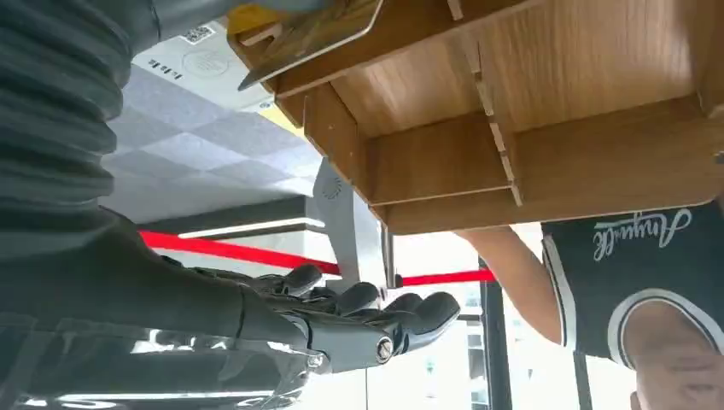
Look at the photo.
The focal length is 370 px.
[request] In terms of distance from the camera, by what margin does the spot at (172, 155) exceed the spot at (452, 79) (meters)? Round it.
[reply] around 2.4 metres
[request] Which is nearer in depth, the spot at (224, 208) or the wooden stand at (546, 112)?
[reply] the wooden stand at (546, 112)
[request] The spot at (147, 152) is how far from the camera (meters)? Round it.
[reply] around 2.6 metres
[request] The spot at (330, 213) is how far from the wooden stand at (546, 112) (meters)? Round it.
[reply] around 1.3 metres
